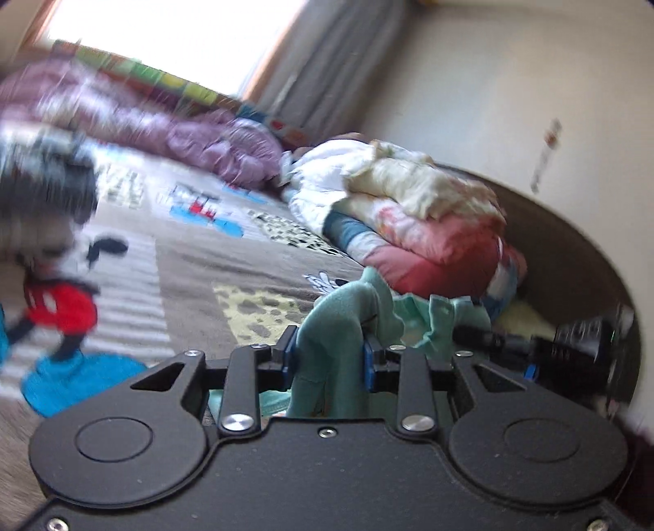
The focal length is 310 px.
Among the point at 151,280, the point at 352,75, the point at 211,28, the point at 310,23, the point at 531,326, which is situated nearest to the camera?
the point at 151,280

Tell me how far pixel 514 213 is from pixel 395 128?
40.15 inches

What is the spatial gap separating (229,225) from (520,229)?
1090 millimetres

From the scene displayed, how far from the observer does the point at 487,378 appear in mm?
83

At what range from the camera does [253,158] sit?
55.62 inches

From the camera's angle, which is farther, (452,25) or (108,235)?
(452,25)

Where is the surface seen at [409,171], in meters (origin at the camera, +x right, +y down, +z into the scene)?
(0.257, -0.292, 0.917)

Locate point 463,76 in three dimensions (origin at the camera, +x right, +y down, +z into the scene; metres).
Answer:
(0.821, -1.140, 1.470)

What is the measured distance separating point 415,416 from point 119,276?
357mm

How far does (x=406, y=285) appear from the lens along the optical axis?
2.662ft

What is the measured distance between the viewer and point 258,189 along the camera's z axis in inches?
55.89

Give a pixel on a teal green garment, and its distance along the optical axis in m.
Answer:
(339, 322), 0.131 m

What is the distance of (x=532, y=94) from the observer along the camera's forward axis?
1160mm

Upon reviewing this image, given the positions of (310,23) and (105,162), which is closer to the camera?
(105,162)

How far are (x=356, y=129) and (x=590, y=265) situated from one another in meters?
1.712

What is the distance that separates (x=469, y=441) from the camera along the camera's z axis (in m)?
0.050

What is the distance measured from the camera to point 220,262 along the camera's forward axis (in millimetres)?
485

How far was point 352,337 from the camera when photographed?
0.129 m
